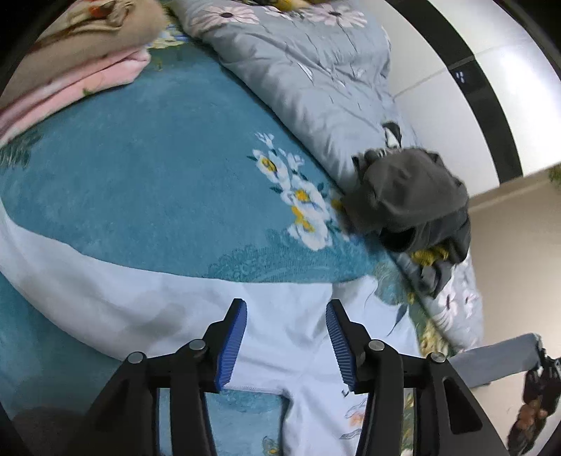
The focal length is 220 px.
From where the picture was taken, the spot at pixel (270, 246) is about 0.243 meters away.
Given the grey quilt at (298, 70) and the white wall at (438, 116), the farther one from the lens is the white wall.
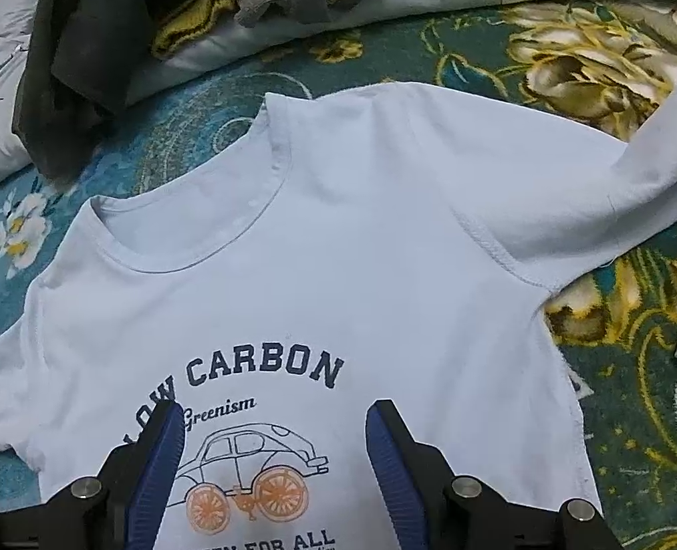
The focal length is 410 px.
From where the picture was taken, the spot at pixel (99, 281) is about 0.246 meters away.
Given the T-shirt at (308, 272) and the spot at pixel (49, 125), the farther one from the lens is the spot at pixel (49, 125).
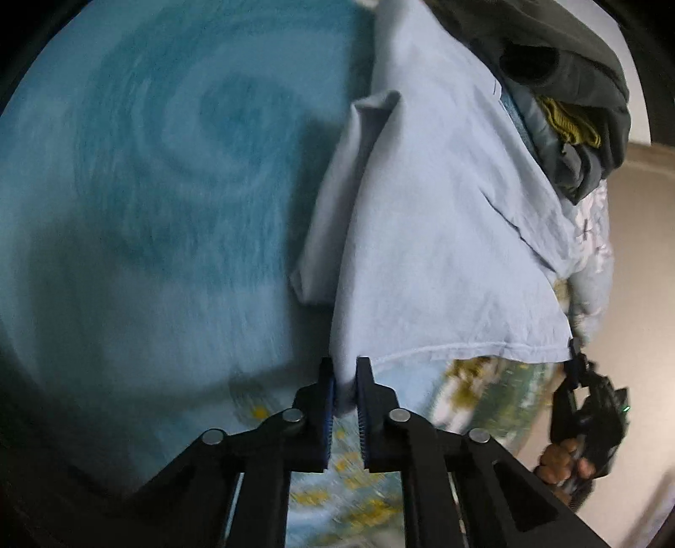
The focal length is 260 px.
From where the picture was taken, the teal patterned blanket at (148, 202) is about 0.069 meters away.
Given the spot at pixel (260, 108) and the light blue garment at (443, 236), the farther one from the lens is the light blue garment at (443, 236).
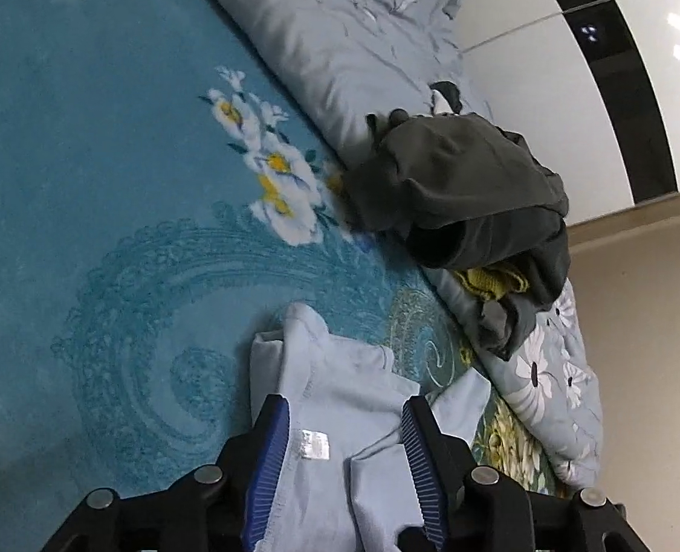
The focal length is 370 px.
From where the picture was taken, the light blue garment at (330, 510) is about 0.225 meters away.
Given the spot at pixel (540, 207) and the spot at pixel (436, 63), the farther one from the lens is the spot at pixel (436, 63).
